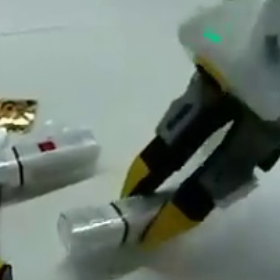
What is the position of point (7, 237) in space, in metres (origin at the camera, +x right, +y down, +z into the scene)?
(-0.108, 0.079, 0.213)

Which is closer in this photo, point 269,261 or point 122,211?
point 122,211

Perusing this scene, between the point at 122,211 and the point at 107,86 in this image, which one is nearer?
the point at 122,211

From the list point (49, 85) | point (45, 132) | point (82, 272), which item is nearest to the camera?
point (82, 272)

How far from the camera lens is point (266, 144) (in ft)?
0.581

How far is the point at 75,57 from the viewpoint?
47.4 centimetres

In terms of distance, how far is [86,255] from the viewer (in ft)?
0.725

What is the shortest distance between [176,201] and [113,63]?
0.344 meters

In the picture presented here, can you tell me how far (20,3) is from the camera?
2.113 ft

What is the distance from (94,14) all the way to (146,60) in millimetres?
255

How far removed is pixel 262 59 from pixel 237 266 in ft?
0.636

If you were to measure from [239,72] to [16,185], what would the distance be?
0.202m

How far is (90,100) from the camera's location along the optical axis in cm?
38.8

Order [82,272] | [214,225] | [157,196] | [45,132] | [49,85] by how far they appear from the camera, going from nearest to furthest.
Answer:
1. [82,272]
2. [157,196]
3. [214,225]
4. [45,132]
5. [49,85]

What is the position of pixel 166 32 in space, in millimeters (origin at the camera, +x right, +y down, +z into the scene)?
(65, -269, 702)

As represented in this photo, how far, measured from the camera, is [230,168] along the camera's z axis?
0.189 m

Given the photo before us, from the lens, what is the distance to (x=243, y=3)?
5.41 inches

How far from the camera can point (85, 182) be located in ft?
0.919

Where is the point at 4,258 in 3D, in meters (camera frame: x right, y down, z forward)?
(-0.106, 0.091, 0.198)

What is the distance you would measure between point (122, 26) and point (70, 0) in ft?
0.731

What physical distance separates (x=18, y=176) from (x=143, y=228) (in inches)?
4.50

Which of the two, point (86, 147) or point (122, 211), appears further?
point (86, 147)

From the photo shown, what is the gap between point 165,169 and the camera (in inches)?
9.15
